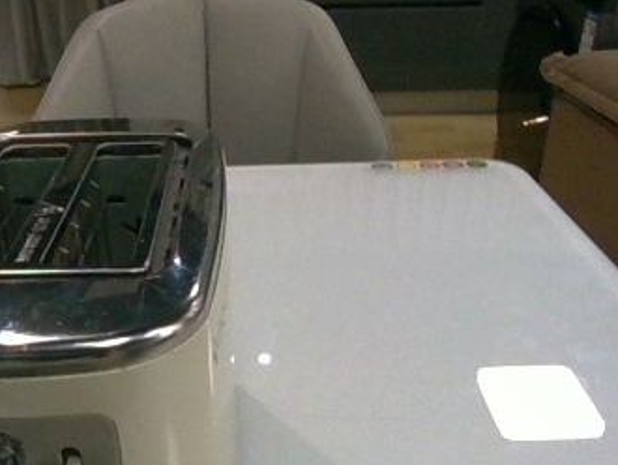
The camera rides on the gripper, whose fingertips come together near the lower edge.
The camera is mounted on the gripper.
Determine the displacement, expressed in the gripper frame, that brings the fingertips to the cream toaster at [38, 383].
7.4 cm to the left, 8.5 cm down, 12.2 cm forward
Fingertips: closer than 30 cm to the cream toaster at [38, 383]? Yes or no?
yes
